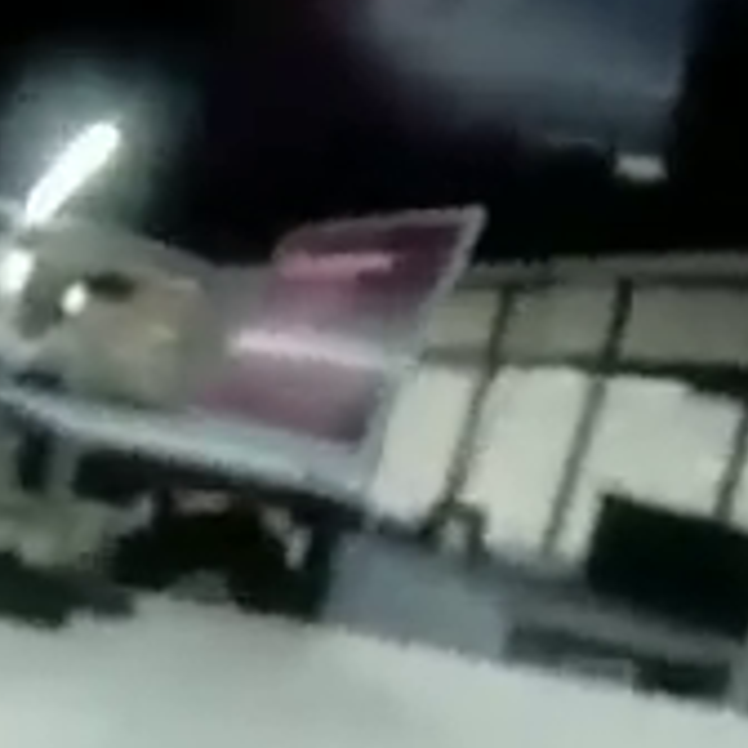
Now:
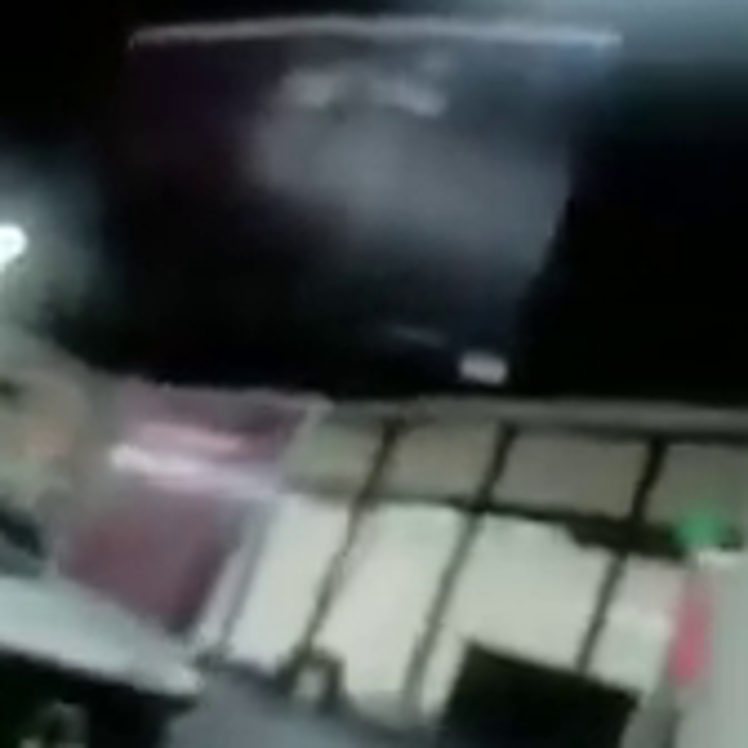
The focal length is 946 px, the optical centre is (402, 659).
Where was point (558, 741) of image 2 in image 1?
[699, 591]
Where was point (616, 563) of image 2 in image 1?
out of view
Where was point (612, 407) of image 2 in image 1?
[735, 257]
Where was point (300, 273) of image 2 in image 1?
[439, 96]
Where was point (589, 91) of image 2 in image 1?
out of view
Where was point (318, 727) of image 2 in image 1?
[464, 577]
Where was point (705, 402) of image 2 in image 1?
out of view
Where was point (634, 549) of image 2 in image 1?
out of view
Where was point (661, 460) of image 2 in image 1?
out of view
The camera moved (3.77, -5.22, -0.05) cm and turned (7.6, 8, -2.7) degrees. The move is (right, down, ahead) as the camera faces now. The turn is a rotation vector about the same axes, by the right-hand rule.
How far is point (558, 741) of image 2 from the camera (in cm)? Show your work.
Same point in image 1: (699, 591)
Lens distortion: too large to triangulate
Estimated depth ~ 335.5 cm
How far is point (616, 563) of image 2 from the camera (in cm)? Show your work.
Same point in image 1: out of view, so can't triangulate
Estimated depth ~ 393.9 cm
